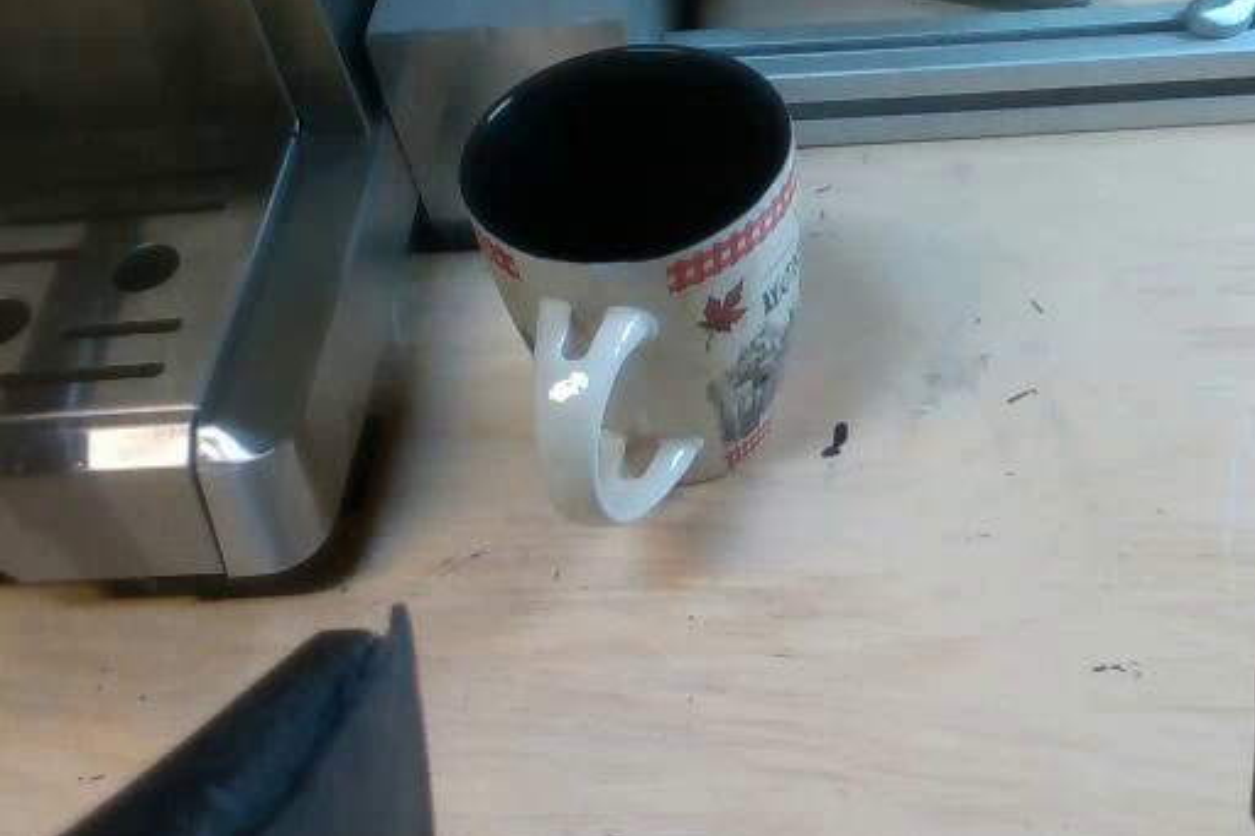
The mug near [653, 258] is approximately 0.074 m in width.
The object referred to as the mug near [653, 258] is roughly 0.119 m long.
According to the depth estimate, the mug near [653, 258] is 0.342 m from the camera.
